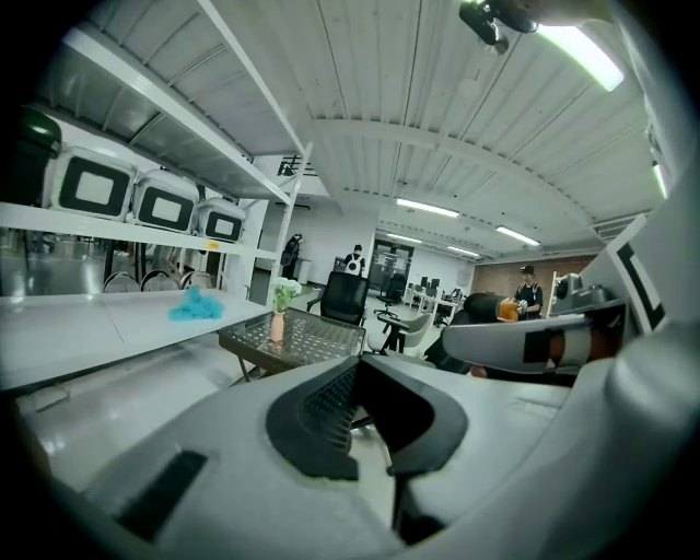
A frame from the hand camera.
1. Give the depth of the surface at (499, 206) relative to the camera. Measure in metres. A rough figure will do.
~2.51 m.
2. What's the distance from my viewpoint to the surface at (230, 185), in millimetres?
~936 mm.
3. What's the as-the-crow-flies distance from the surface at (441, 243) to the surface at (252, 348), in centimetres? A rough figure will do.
~548 cm.
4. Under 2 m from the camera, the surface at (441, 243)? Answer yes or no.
No.
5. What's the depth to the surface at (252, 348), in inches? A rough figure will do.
~22 in.
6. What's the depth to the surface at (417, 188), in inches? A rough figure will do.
~117 in.
